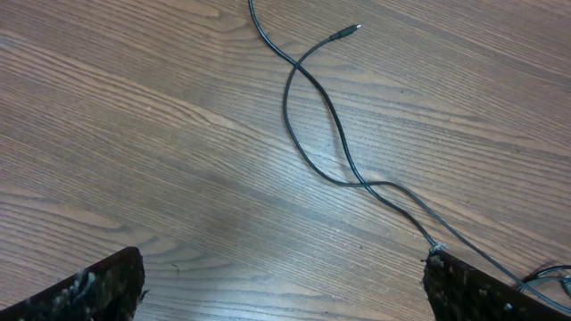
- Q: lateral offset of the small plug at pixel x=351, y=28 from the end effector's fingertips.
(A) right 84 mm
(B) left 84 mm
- (A) right 84 mm
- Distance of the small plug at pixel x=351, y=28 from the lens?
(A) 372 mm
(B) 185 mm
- (A) 372 mm
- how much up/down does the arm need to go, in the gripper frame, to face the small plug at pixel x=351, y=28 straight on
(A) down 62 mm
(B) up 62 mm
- (B) up 62 mm
